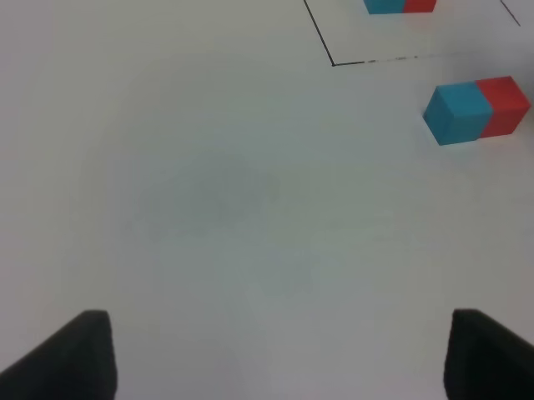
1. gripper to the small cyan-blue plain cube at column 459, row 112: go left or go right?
Pretty sure it's right.
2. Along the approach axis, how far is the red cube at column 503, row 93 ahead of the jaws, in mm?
About 360 mm, forward only.
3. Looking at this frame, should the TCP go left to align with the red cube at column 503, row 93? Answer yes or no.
No
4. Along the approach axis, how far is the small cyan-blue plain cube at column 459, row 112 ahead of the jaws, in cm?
Roughly 33.5 cm ahead of the tips.
